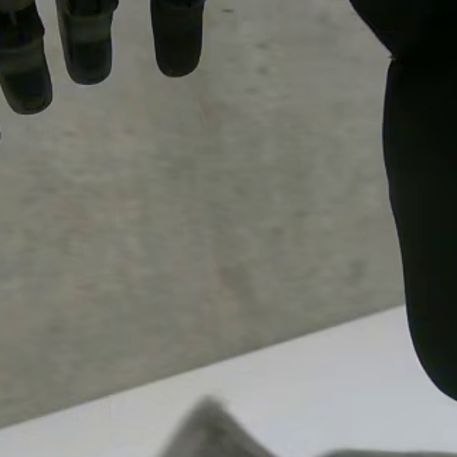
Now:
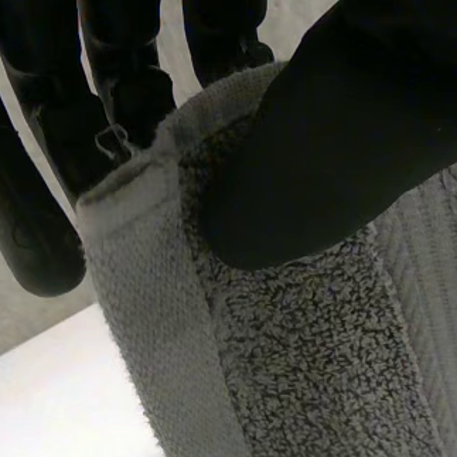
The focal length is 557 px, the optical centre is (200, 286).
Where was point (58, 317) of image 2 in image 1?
[7, 421]
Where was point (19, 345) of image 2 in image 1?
out of view
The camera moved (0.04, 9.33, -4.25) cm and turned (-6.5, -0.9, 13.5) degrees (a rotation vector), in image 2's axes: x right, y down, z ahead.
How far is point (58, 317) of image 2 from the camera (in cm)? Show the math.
Same point in image 1: (7, 421)
Lens distortion: small
With the camera's turn undone = (7, 421) rotated by (6.5, 0.9, -13.5) degrees = (50, 394)
Shift in y = 394 - 317 = 77 px
Pixels from centre = 394 - 286 = 108 px
Depth = (focal length * move down - pixels from centre * move ahead) / shift = (557 * 9.33 - 108 * (-4.25)) / 77 = (5196.81 - (-459)) / 77 = 5655.81 / 77 = 73.5 cm
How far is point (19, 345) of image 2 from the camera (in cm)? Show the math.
Same point in image 1: out of view, so can't triangulate
Depth by eye ≈ 71.4 cm
